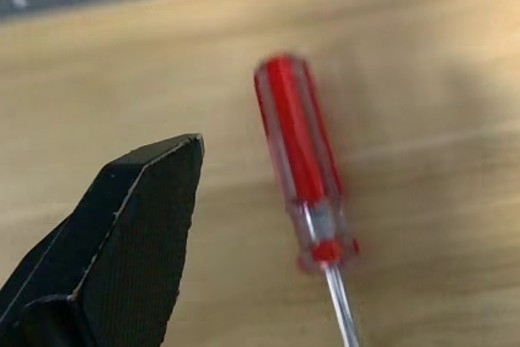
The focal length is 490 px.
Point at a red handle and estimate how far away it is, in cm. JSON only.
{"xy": [299, 149], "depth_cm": 17.4}
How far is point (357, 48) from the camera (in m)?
0.22
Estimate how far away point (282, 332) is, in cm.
16.7
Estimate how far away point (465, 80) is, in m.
0.20
